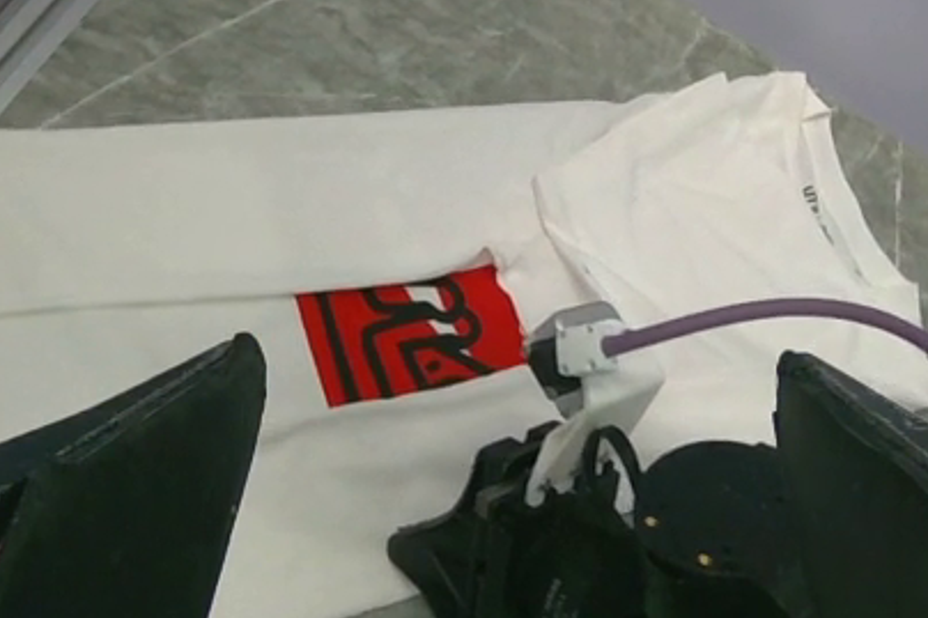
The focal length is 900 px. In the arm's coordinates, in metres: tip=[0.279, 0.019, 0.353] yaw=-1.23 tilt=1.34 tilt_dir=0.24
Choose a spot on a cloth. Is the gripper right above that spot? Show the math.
Cloth: pixel (12, 276)
Spot straight below the gripper: (254, 569)
Error right in the image ≈ -0.134 m
Error up in the image ≈ 0.127 m
Image right, in the arm's axes = (cos(yaw), sin(yaw)) = (cos(-1.23), sin(-1.23)) = (0.334, -0.942)
Image up, in the arm's axes = (-sin(yaw), cos(yaw)) = (0.942, 0.334)
Move = error right · image right + error up · image up = -0.134 · (0.334, -0.942) + 0.127 · (0.942, 0.334) = (0.075, 0.169) m
New position = tip + move = (0.279, 0.019) + (0.075, 0.169) = (0.354, 0.188) m
Length of the move = √(0.075² + 0.169²) = 0.185 m
Lined up (within 0.02 m)? 0.185 ≥ 0.02, so no
